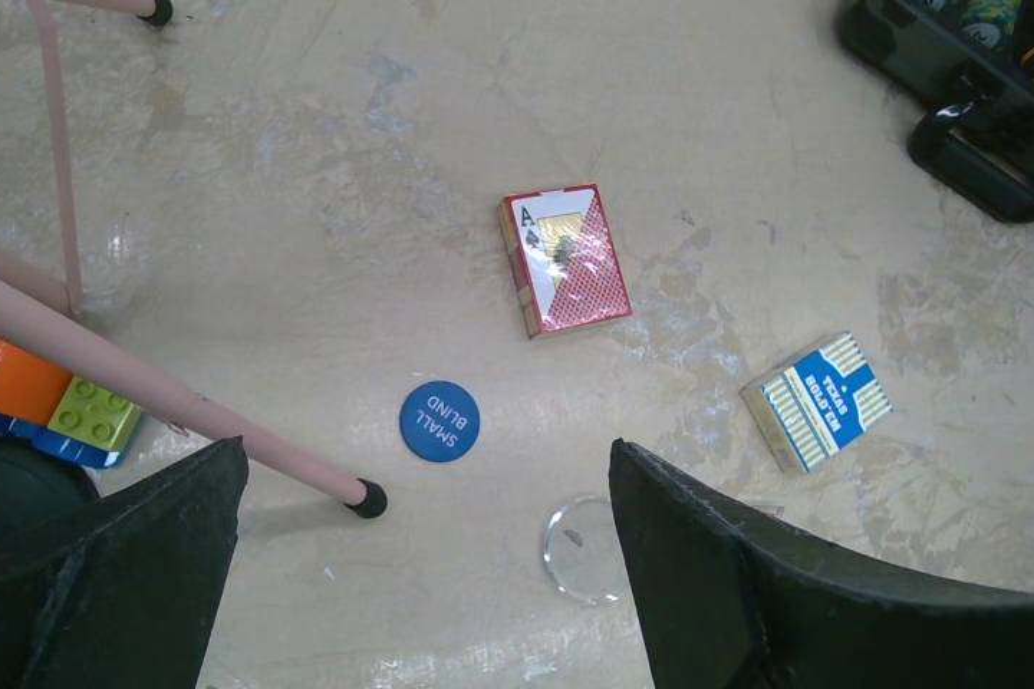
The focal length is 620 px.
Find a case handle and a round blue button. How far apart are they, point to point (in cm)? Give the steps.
Case handle: pixel (955, 164), depth ~ 48.7 cm
Round blue button: pixel (440, 415), depth ~ 37.2 cm
Difference in the image plane ~ 44.9 cm
Depth difference = 48.7 - 37.2 = 11.5 cm
Total distance = sqrt(difference in the image plane**2 + depth difference**2) = sqrt(44.9**2 + 11.5**2) = 46.3 cm
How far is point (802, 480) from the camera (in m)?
0.427
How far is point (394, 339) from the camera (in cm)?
37.7
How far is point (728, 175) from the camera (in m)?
0.456
